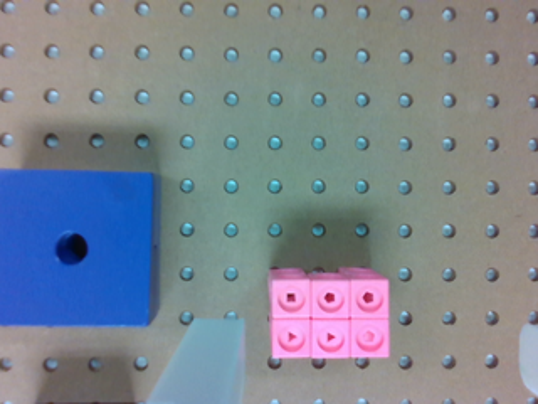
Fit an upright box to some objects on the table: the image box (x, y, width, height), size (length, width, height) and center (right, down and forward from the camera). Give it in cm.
pink cube block: [267, 268, 44, 50]; [2.1, 2.1, 4.1]; [1.0, 4.7, 28.0] cm
pink cube block: [338, 268, 52, 50]; [2.1, 2.1, 4.1]; [5.0, 4.7, 28.2] cm

